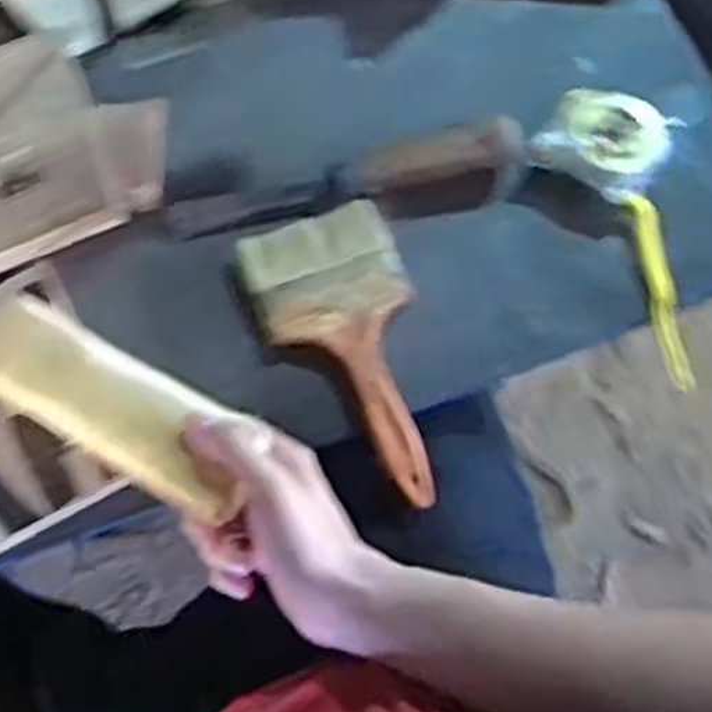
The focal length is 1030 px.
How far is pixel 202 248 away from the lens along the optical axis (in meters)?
0.641

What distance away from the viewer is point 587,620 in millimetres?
496

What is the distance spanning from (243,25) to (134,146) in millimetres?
135

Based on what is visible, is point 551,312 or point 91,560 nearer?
point 551,312

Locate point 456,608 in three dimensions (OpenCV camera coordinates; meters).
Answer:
(0.049, 0.123, 0.513)

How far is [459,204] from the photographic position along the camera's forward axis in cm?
66.0

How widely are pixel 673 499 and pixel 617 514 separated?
7.7 cm

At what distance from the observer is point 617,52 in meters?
0.699

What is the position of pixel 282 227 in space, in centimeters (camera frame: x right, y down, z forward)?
(-4.6, -8.0, 64.3)

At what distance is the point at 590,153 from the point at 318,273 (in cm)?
18.7

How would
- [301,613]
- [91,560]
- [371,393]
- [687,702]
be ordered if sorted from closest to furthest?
[687,702] < [301,613] < [371,393] < [91,560]

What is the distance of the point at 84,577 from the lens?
1.273m

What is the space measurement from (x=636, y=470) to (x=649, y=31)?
807 millimetres

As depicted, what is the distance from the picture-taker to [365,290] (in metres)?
0.632

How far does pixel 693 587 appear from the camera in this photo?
4.322 ft

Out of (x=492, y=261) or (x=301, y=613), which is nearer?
(x=301, y=613)

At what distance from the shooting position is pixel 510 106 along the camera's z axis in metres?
0.709

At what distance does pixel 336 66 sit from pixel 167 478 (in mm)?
344

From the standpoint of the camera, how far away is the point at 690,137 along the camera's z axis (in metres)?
0.677

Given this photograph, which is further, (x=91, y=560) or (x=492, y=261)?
(x=91, y=560)

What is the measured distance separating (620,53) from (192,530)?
0.422 metres

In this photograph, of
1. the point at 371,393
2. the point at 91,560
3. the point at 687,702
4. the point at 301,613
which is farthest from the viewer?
the point at 91,560

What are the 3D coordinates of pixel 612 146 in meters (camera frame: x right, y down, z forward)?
(0.165, -0.136, 0.674)
